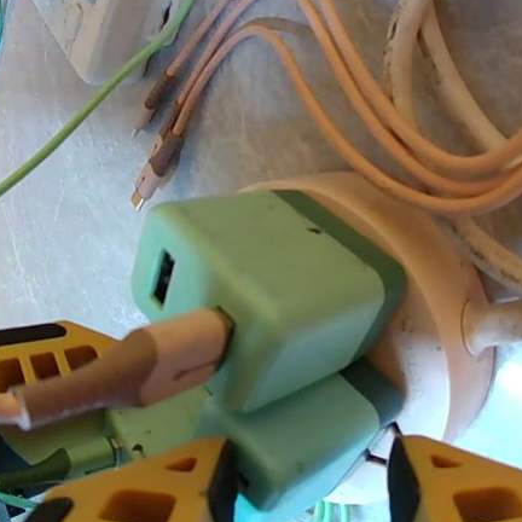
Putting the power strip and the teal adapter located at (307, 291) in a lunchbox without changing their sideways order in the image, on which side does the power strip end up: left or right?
left

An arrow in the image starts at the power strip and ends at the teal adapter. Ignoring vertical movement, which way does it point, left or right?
right

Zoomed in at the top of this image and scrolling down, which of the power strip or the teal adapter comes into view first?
the power strip

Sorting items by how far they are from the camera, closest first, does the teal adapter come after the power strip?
no

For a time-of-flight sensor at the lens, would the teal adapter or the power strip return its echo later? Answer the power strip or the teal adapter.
the power strip

